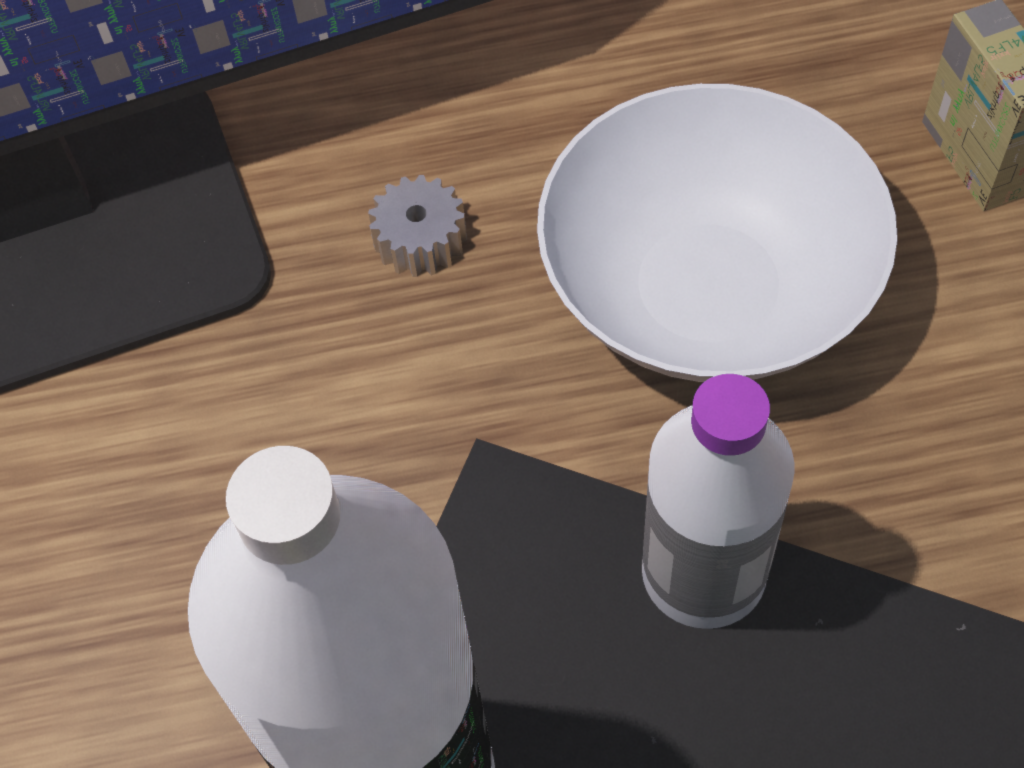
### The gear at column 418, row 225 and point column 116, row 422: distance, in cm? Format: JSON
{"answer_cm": 19.1}

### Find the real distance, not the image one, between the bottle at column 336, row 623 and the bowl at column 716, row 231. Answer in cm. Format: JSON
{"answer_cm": 44.4}

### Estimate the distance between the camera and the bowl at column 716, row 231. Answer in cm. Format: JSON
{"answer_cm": 83.7}

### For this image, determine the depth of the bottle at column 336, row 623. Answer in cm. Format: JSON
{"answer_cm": 45.5}

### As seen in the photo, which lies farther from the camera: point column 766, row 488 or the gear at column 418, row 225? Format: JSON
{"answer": "gear at column 418, row 225"}

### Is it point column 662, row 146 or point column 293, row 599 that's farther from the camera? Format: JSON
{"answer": "point column 662, row 146"}

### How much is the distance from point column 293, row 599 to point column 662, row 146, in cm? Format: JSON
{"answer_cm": 45.5}

